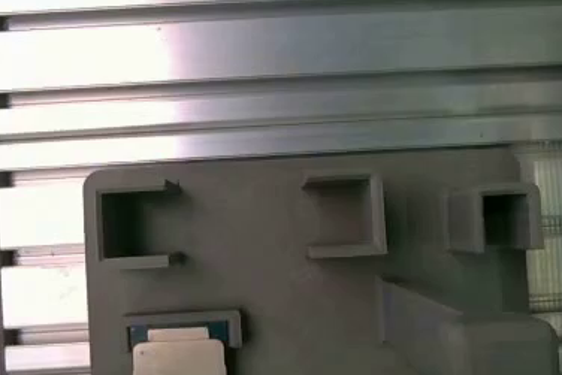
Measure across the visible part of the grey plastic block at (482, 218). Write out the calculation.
Actual size ≈ 4.4 cm
Opposite edges: (446, 221), (540, 214)
Apparent size = sqrt((540 - 446)^2 + (221 - 214)^2) = 94 px
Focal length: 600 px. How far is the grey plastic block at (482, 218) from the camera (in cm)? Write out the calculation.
Distance from the camera = focal length * actual size / apparent size = 600 * 4.4 / 94 = 28.1 cm
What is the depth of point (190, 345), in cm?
27.6
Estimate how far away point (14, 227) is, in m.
0.299
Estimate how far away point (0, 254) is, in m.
0.299
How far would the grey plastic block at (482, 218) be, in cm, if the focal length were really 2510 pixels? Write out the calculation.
Distance from the camera = focal length * actual size / apparent size = 2510 * 4.4 / 94 = 117.5 cm
